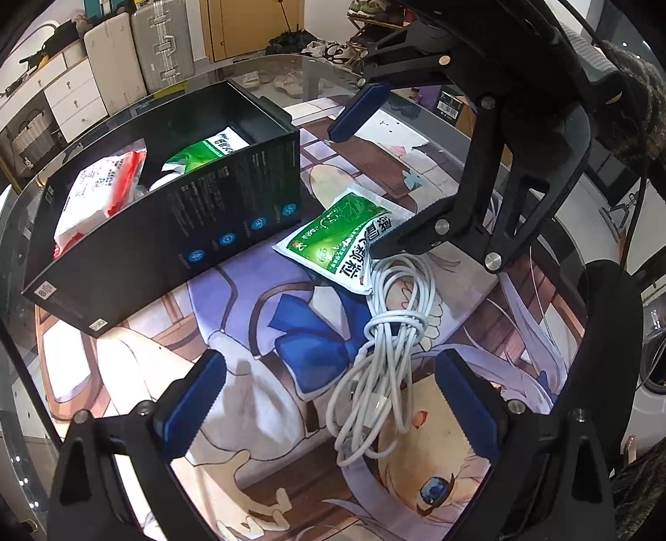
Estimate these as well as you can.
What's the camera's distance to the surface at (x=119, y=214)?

86 mm

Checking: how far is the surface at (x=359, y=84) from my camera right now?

144 mm

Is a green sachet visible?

Yes

